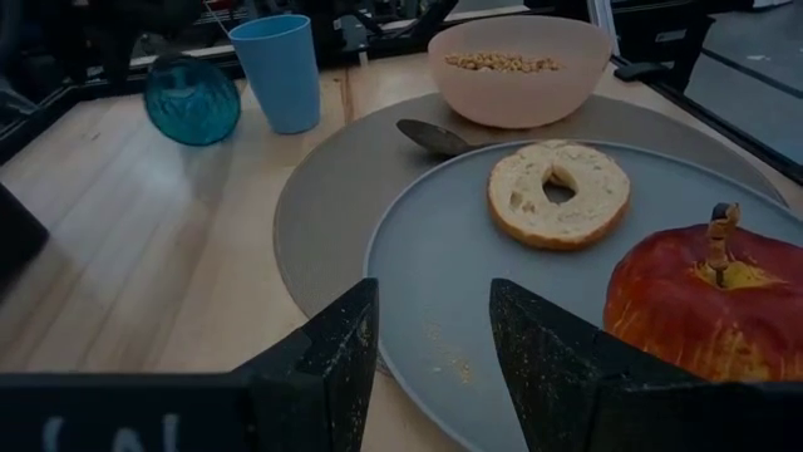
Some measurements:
Input: Suppose a robot labels objects in order along a horizontal pass, and the bagel gets a later label than the light blue cup. Did it start at the left or right?
Output: left
Input: Is the bagel the wrong answer to 'which is more to the left in this image, the bagel or the light blue cup?'
Output: yes
Input: With image rows numbered from the top starting at zero, is the row number of the light blue cup smaller than that of the bagel?
Output: yes
